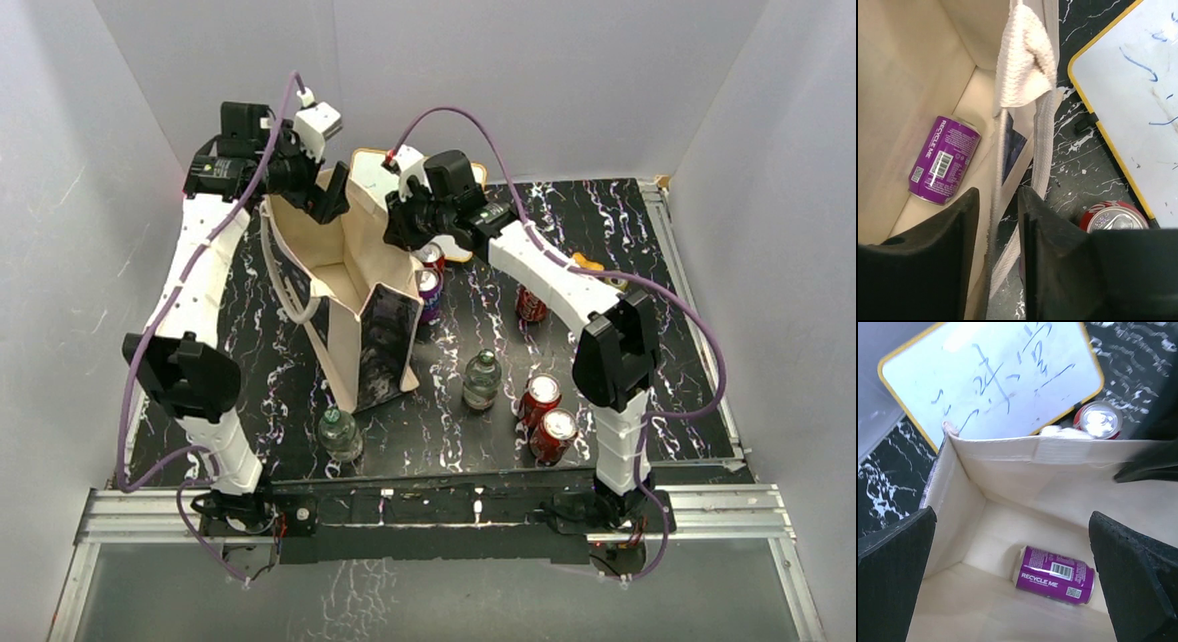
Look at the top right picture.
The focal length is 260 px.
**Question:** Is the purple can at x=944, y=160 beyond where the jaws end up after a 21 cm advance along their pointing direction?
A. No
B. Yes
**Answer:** A

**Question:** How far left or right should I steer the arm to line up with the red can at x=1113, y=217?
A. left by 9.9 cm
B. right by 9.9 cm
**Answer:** B

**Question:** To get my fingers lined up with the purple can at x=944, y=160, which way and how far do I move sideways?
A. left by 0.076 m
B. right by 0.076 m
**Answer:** A

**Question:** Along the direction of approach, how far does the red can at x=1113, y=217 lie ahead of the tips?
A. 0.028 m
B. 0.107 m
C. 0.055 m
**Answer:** A

